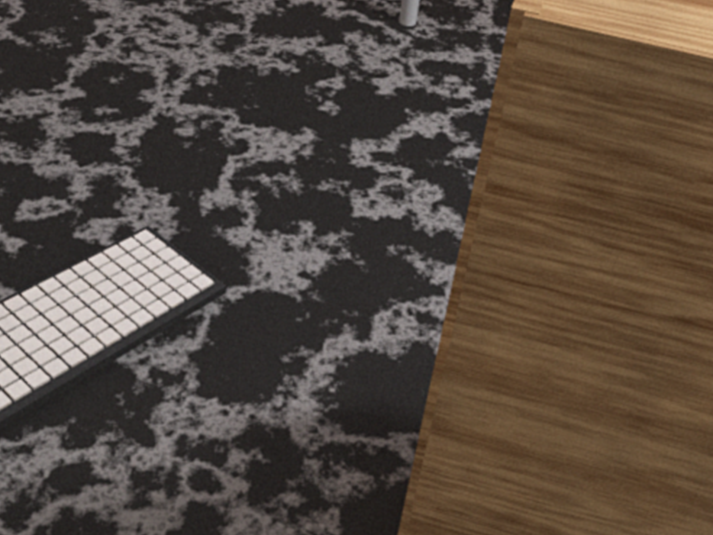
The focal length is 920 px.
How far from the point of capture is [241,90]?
4.171ft

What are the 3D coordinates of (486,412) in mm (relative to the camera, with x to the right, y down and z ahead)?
(69, 77, 488)

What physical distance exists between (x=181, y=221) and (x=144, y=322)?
0.180 meters

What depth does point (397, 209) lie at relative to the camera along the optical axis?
3.626 feet

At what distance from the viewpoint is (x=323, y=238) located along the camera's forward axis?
3.453ft

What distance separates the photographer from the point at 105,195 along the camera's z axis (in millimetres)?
1074

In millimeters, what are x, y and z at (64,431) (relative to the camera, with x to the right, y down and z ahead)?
(-256, 143, 826)

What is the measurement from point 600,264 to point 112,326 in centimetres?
60.9

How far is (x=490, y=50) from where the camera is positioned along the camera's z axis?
1.434m

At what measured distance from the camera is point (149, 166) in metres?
1.123

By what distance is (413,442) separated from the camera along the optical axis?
33.43 inches

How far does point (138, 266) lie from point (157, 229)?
82 mm

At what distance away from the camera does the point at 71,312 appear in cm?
90.9
